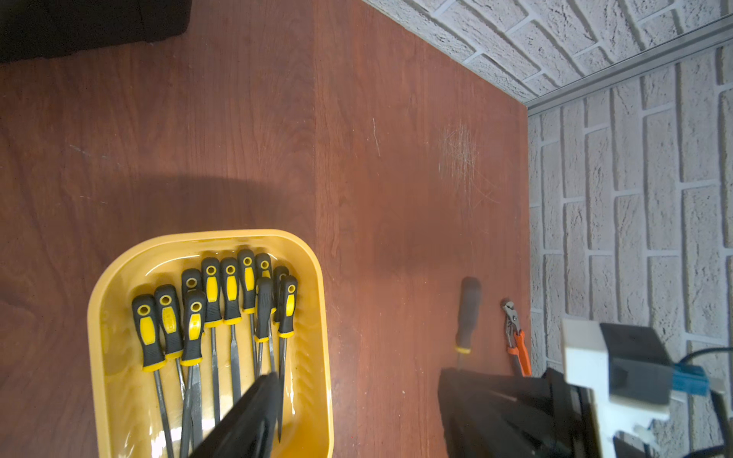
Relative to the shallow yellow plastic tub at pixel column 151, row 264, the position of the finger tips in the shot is lower.
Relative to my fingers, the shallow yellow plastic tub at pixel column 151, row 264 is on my left.
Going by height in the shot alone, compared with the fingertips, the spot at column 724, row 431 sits lower.
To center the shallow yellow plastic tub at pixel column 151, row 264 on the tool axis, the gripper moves 187 mm to the left and 37 mm down.
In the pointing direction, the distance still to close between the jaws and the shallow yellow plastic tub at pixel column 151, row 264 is 130 mm.
